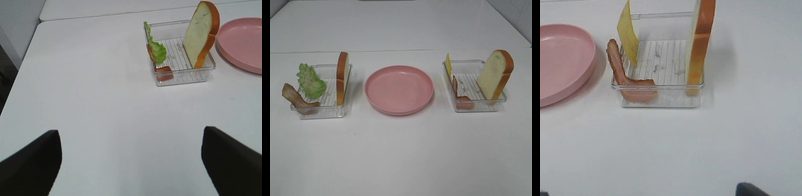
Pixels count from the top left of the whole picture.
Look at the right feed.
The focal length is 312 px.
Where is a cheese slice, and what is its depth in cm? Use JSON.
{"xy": [628, 41], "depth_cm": 52.7}
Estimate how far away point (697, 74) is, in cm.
42.0
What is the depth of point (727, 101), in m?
0.467
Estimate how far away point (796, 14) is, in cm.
58.6
